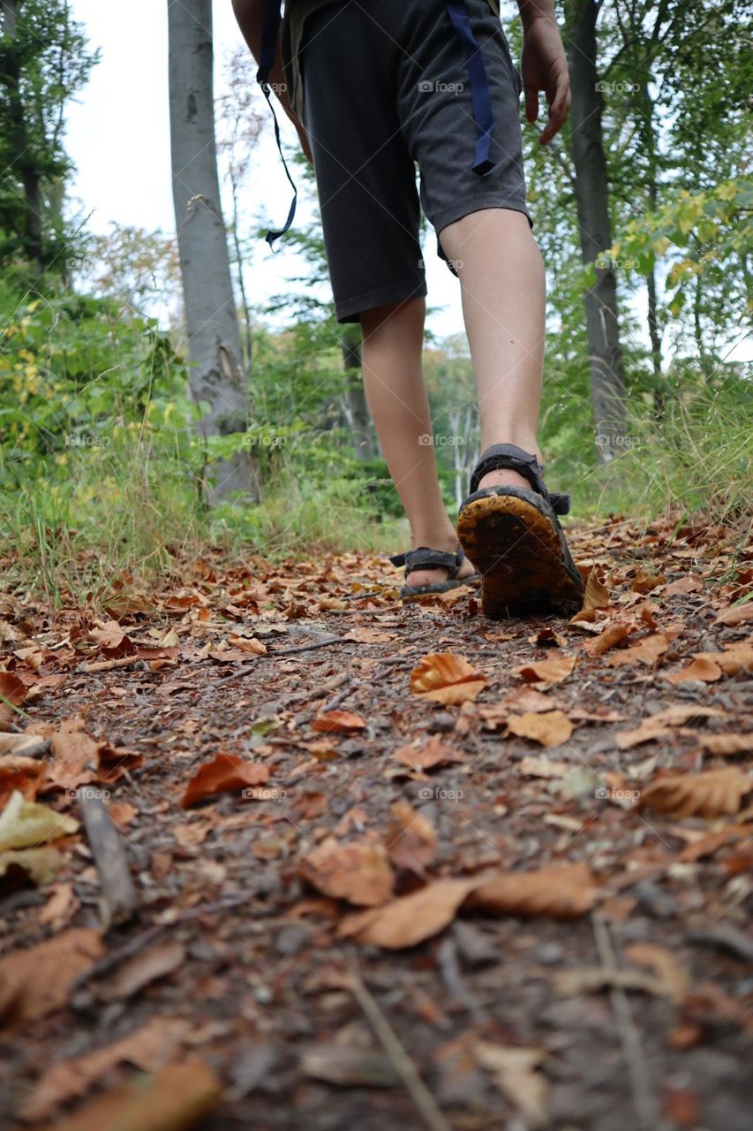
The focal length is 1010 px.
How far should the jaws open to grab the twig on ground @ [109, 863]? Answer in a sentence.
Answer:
It measures about 0.015 m.
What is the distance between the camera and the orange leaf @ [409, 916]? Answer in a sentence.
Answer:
I'd say 0.459 m.
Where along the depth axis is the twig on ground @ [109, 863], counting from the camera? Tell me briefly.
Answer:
Approximately 0.525 m.
